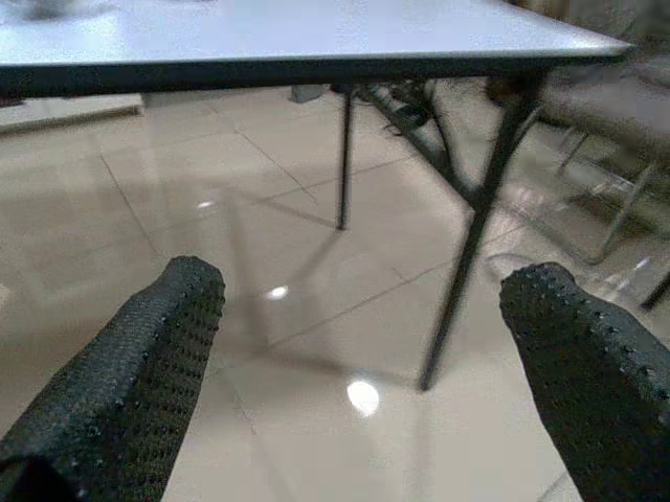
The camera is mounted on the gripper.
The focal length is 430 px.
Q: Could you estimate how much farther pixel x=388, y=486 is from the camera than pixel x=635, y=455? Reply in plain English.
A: It's 70.3 cm farther away.
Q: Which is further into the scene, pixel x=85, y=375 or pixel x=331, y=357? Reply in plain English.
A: It's pixel x=331, y=357.
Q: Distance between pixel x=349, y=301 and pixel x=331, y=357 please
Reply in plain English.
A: The distance is about 16.7 cm.
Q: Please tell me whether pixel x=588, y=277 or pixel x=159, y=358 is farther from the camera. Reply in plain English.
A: Pixel x=588, y=277 lies farther out.
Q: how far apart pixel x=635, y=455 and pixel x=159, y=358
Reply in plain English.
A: Straight line: 7.5 cm.
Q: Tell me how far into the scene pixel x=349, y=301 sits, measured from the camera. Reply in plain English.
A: Estimated at 106.4 cm.
